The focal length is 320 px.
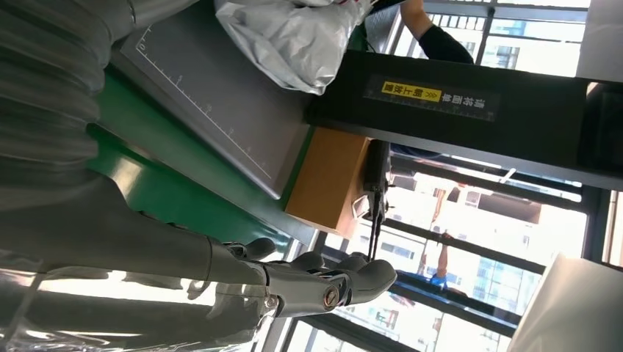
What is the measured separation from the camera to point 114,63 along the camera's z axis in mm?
235

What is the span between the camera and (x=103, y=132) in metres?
0.27
